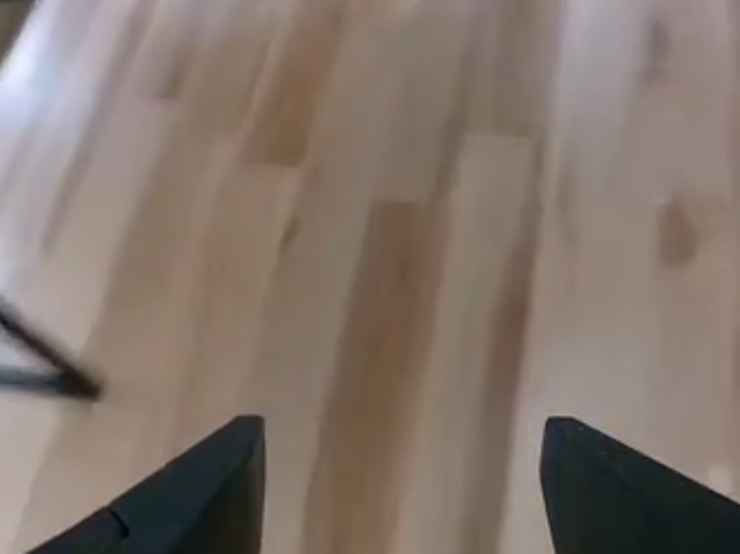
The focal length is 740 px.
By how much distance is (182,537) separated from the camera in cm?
6.6

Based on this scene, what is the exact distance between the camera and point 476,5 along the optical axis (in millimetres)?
453

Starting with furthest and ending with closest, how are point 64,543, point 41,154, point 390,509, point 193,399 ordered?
point 41,154
point 193,399
point 390,509
point 64,543

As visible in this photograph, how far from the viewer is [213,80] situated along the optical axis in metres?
0.46

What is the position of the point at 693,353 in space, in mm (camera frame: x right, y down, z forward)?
(143, 34, 326)

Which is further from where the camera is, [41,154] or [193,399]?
[41,154]

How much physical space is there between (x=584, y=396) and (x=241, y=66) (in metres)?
0.29

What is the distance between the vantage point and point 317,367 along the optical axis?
13.80 inches

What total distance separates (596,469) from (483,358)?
25.5 centimetres

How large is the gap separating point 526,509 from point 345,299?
13.3 cm

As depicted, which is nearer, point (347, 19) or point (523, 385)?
point (523, 385)

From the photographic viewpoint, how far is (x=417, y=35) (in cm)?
44.9

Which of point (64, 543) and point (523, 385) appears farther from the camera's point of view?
point (523, 385)

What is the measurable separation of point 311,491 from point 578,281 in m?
0.16

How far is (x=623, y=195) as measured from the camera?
37.2cm

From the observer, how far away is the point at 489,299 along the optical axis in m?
0.35

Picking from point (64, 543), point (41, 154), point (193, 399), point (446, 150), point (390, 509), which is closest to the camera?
point (64, 543)

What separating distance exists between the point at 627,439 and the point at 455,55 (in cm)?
24.1

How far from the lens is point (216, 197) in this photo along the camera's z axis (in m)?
0.41

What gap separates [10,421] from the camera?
1.188 feet

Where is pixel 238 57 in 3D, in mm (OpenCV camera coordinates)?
(-82, -136, 464)

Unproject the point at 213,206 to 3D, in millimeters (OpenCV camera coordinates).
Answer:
(-87, -38, 409)

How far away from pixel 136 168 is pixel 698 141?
30.8cm
